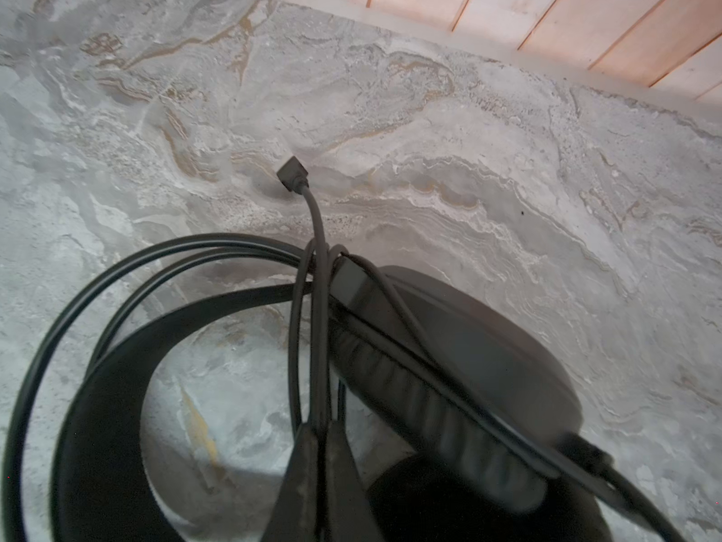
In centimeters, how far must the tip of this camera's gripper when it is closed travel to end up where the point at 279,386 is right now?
8.1

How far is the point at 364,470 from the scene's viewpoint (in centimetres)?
17.2

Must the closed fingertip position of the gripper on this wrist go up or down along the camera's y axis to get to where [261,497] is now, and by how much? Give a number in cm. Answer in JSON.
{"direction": "down", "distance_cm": 6.2}

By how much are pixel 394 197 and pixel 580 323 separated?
14.9 cm

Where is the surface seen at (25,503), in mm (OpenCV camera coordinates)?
(-161, 106, 126)

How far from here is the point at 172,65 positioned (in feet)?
0.602

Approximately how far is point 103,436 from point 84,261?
93 mm

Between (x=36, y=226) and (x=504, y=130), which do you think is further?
(x=504, y=130)

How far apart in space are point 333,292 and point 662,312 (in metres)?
0.260

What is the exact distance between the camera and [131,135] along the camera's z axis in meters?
0.169

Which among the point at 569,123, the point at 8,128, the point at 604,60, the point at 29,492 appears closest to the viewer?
the point at 29,492

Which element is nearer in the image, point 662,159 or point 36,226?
point 36,226

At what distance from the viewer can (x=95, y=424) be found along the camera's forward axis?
108 millimetres

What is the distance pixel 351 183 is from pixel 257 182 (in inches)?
2.42

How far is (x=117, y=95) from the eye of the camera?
0.559 feet

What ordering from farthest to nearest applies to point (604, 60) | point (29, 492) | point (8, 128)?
point (604, 60) > point (8, 128) > point (29, 492)

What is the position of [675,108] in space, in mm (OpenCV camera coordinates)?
(276, -136, 313)

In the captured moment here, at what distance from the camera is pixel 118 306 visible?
15.1 centimetres

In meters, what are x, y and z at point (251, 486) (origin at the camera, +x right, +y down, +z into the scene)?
(-0.058, 0.106, 0.155)

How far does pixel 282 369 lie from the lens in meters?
0.169

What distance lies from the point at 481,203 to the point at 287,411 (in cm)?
18.2

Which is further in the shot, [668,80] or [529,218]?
[668,80]

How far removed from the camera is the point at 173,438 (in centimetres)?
14.8

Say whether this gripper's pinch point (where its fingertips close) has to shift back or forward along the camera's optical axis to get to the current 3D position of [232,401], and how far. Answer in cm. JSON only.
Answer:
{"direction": "forward", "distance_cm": 6.5}

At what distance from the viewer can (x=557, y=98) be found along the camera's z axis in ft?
0.867

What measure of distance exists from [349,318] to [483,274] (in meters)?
0.138

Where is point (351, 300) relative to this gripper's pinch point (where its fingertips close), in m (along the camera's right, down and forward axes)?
(0.011, -0.039, 0.016)
